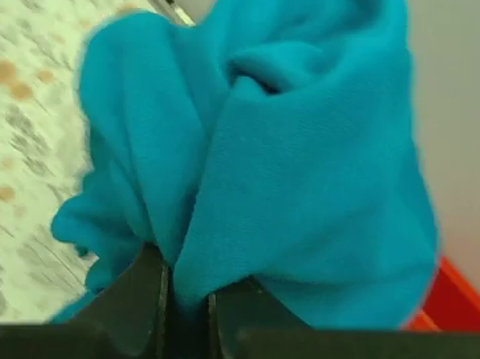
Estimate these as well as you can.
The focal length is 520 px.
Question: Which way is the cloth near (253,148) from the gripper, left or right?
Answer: Right

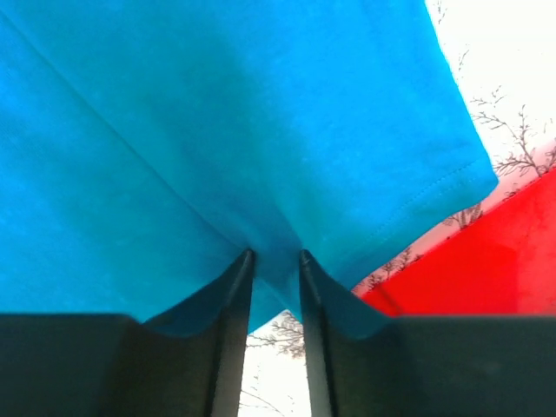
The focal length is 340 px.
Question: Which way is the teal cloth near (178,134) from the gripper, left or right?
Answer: Left

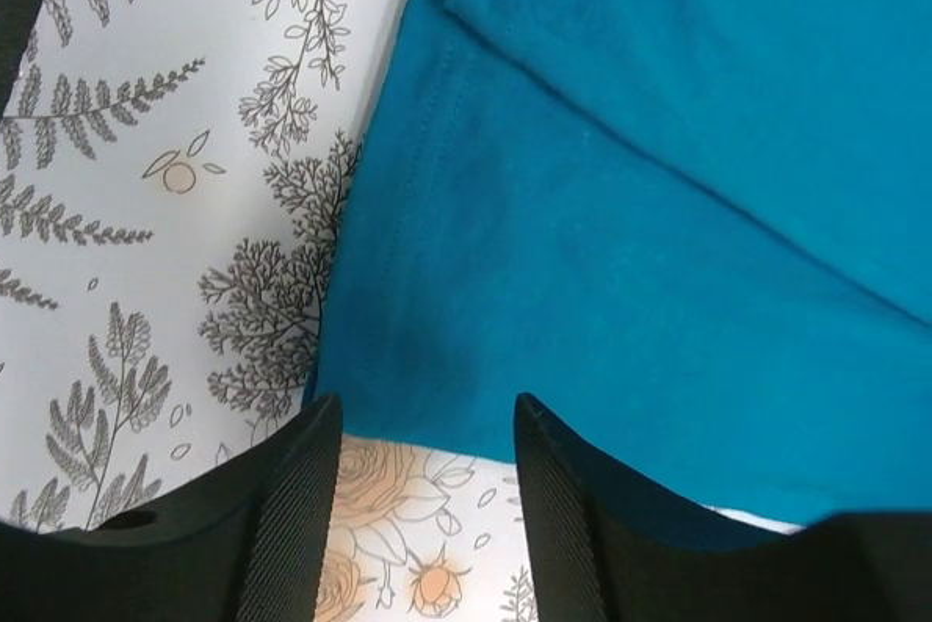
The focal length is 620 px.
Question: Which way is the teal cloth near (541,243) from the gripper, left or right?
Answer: Right

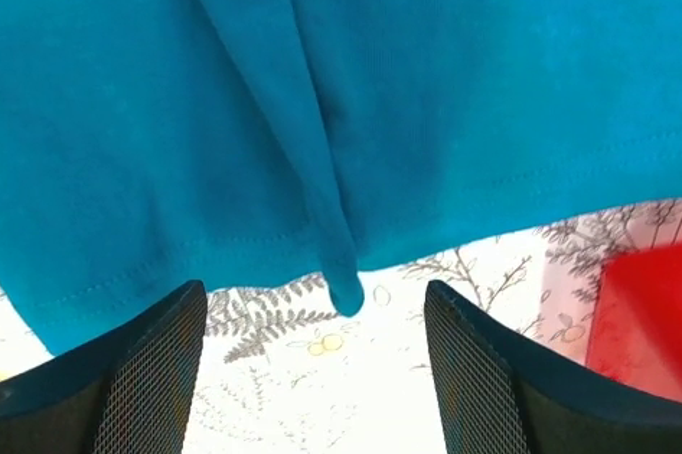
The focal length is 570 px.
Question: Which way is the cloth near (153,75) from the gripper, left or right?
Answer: Left

